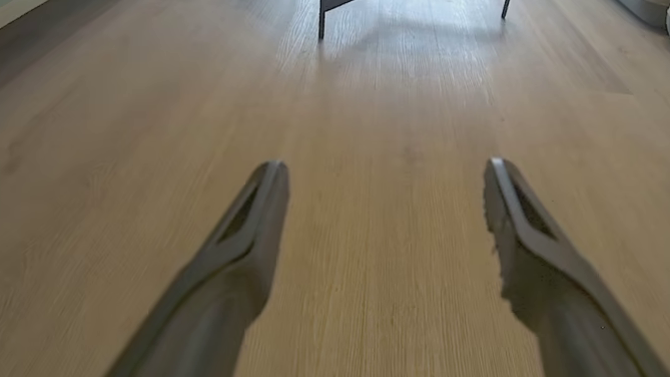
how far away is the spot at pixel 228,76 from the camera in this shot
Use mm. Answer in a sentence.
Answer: The spot at pixel 228,76 has a depth from the camera of 1206 mm.
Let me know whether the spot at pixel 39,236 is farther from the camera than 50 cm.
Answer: yes
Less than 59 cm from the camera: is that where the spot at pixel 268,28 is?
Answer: no
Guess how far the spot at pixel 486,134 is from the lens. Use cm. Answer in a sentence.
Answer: Relative to the camera, the spot at pixel 486,134 sits at a depth of 105.8 cm.
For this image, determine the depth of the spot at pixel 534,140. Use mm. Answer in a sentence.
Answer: The depth of the spot at pixel 534,140 is 1045 mm.
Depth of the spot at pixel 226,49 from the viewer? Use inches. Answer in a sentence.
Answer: The camera is separated from the spot at pixel 226,49 by 51.6 in.
